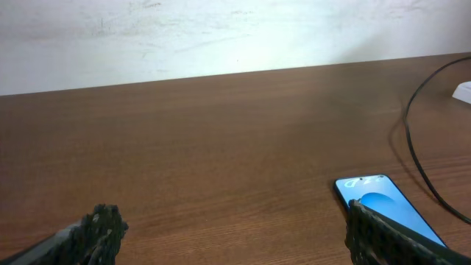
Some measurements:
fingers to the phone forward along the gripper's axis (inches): 6.6
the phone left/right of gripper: right
